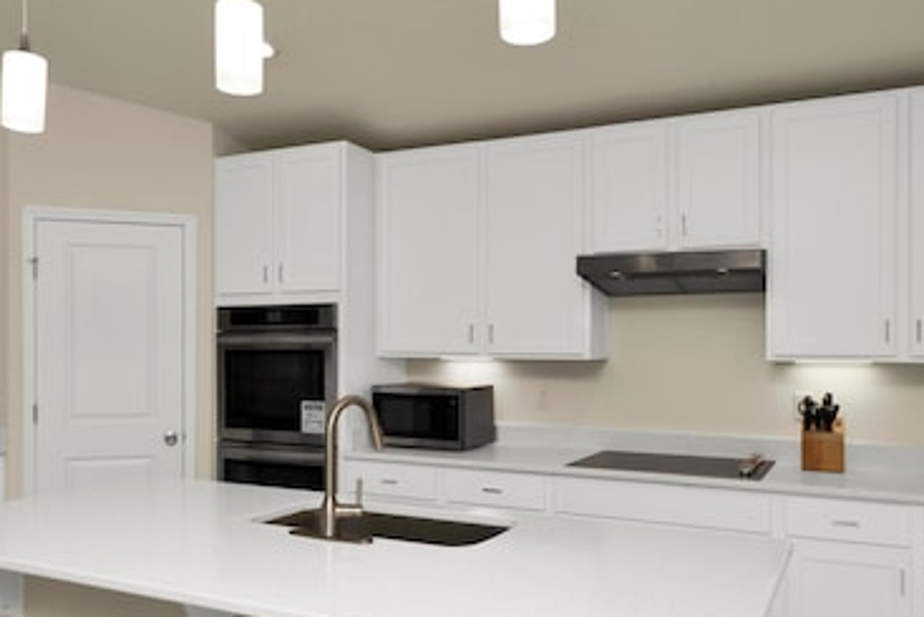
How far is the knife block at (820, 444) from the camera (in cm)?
348.4
